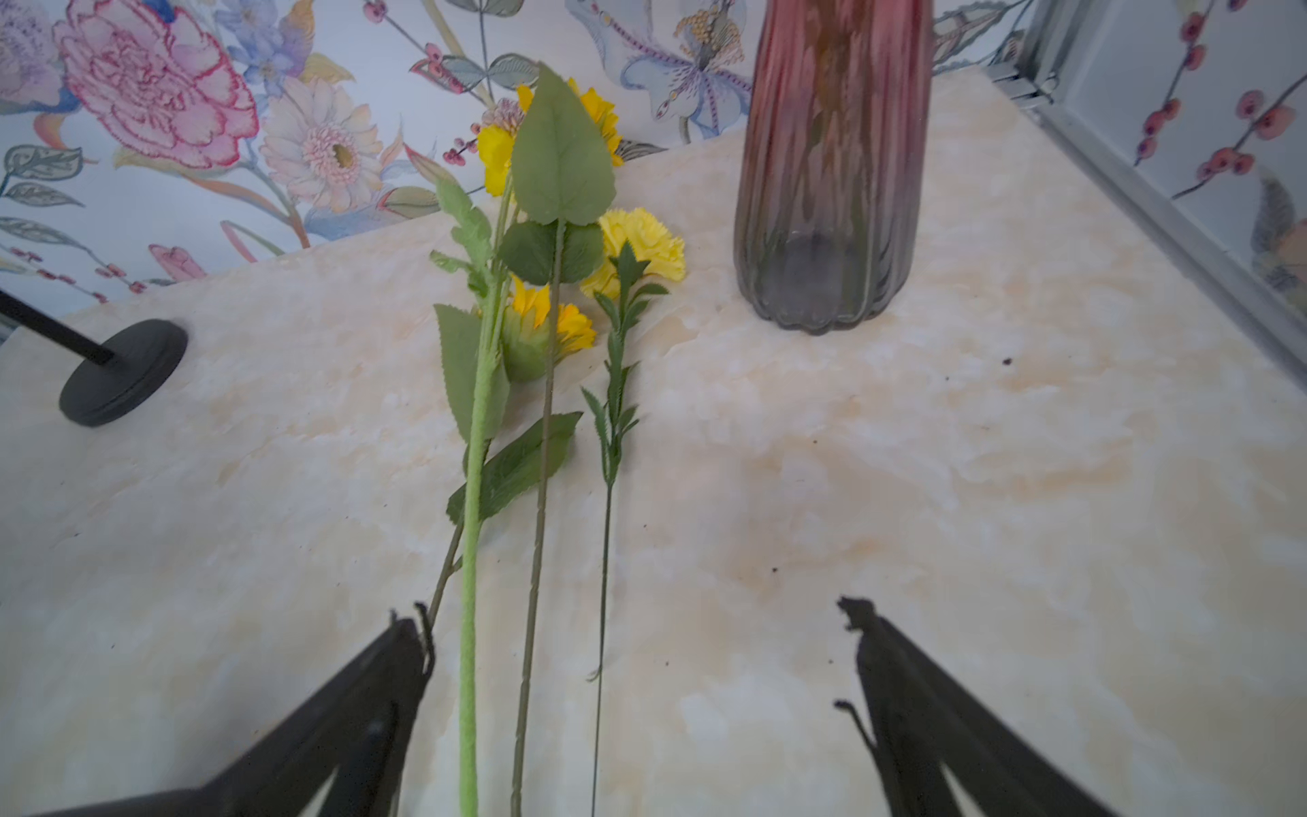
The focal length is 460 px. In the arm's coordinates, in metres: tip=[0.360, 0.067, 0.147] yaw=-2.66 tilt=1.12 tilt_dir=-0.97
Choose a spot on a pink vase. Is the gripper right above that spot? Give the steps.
Pink vase: pixel (841, 77)
Spot straight below the gripper: (712, 708)
Offset right in the picture ≈ 0.089 m
Offset up in the picture ≈ 0.201 m
Picture right, in the arm's axes = (cos(yaw), sin(yaw)) = (cos(-2.66), sin(-2.66)) = (-0.886, -0.463)
Picture up, in the arm's axes = (-sin(yaw), cos(yaw)) = (0.463, -0.886)
Move = offset right × picture right + offset up × picture up = 0.089 × (-0.886, -0.463) + 0.201 × (0.463, -0.886) = (0.014, -0.219) m
Goal = tip + move = (0.360, 0.067) + (0.014, -0.219) = (0.374, -0.152) m
Length of the move = √(0.014² + (-0.219)²) = 0.219 m
Lined up (within 0.02 m)? 0.219 ≥ 0.02, so no
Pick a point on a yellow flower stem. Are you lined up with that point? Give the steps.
Yellow flower stem: pixel (555, 282)
Spot straight below the gripper: (712, 708)
Offset right in the picture ≈ -0.075 m
Offset up in the picture ≈ 0.214 m
Picture right, in the arm's axes = (cos(yaw), sin(yaw)) = (cos(-2.66), sin(-2.66)) = (-0.886, -0.463)
Picture up, in the arm's axes = (-sin(yaw), cos(yaw)) = (0.463, -0.886)
Move = offset right × picture right + offset up × picture up = -0.075 × (-0.886, -0.463) + 0.214 × (0.463, -0.886) = (0.166, -0.155) m
Goal = tip + move = (0.360, 0.067) + (0.166, -0.155) = (0.526, -0.088) m
Length of the move = √(0.166² + (-0.155)²) = 0.227 m
Lined up (within 0.02 m)? 0.227 ≥ 0.02, so no
